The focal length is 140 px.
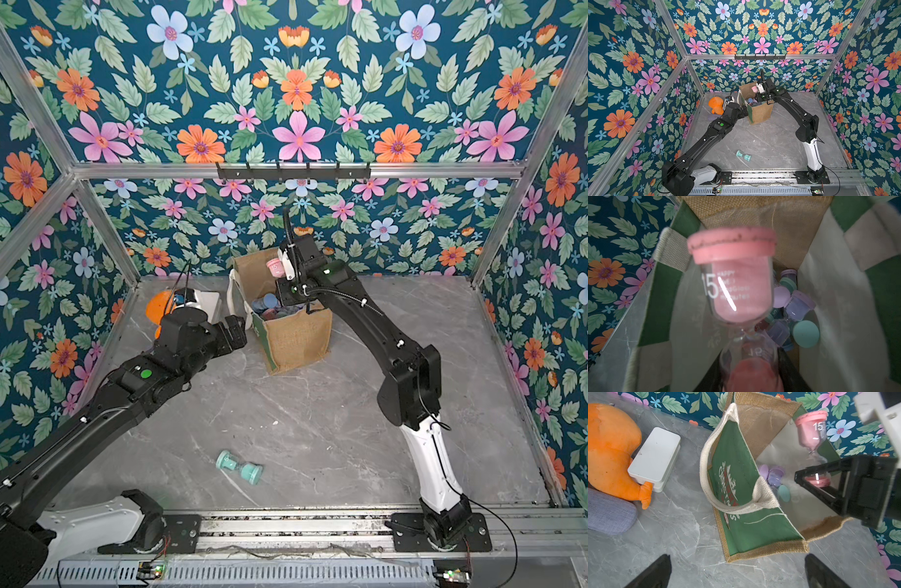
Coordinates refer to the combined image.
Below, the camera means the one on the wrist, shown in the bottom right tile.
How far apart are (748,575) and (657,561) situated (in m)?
0.305

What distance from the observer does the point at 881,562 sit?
568 millimetres

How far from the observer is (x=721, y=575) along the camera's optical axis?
31.6cm

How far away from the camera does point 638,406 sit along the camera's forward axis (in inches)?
16.03

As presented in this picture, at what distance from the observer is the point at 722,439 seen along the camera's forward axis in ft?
0.813

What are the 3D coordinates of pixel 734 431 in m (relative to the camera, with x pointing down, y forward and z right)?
(-0.082, 0.200, -0.016)

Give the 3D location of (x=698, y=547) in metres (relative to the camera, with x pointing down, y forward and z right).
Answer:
(0.123, 0.318, -0.107)

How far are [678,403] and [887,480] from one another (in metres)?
0.526

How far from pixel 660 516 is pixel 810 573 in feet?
1.052

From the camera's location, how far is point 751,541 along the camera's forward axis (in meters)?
0.243

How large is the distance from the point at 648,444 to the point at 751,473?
279 mm

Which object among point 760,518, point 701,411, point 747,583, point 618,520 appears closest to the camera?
point 760,518

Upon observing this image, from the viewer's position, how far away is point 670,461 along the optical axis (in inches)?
12.86

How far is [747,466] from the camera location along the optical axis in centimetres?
18.3

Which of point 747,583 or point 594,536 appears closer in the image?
point 594,536

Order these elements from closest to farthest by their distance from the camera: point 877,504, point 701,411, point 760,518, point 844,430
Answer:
point 877,504 → point 760,518 → point 701,411 → point 844,430

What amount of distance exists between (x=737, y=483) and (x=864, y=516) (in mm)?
156

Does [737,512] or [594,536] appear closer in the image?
[737,512]

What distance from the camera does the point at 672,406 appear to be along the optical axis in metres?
0.437

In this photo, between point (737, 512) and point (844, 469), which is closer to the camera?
point (844, 469)

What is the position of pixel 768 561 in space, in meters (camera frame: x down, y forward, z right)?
(0.177, 0.376, 0.063)

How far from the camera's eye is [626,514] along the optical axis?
0.848ft

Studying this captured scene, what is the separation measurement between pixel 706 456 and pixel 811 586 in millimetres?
227
